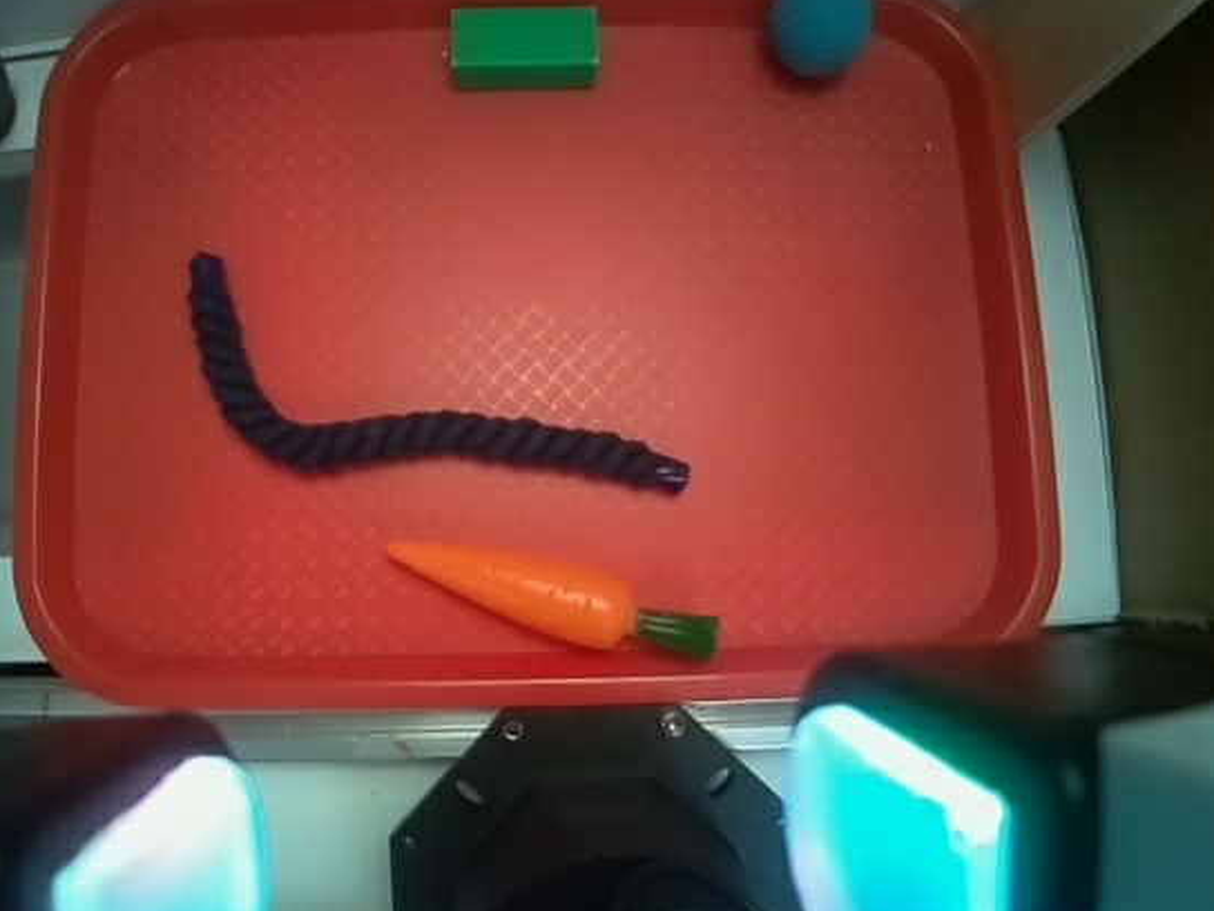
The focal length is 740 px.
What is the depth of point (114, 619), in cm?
28.4
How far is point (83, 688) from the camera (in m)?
0.27
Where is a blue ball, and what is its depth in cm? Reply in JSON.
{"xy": [820, 16], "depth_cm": 28.5}
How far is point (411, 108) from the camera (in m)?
0.30
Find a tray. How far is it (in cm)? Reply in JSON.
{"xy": [523, 653], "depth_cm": 28.5}
